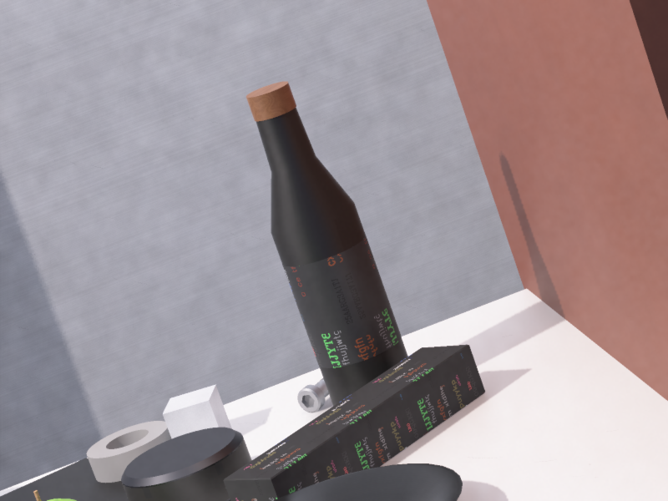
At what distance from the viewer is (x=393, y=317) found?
183.3 centimetres

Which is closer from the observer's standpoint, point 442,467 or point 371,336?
point 442,467

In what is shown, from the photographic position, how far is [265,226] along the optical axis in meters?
4.144

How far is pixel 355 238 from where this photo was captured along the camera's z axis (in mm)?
1806

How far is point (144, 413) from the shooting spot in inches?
163.64

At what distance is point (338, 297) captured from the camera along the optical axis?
180.4 cm

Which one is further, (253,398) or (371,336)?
(253,398)

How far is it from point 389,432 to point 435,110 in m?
2.466

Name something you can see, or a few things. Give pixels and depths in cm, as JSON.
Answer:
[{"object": "can", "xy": [187, 467], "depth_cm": 173.3}]

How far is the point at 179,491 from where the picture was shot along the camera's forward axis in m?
1.732

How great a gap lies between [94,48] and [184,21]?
142 mm

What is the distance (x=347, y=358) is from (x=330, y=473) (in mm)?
145

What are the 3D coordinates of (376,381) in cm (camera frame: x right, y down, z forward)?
(2.8, 8.6, 177.4)

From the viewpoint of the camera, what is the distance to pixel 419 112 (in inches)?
163.82

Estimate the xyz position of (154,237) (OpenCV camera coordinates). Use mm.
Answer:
(-273, -20, 4114)

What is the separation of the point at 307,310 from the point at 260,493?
191 mm

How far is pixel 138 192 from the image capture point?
161.30 inches

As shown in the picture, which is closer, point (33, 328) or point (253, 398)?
point (253, 398)
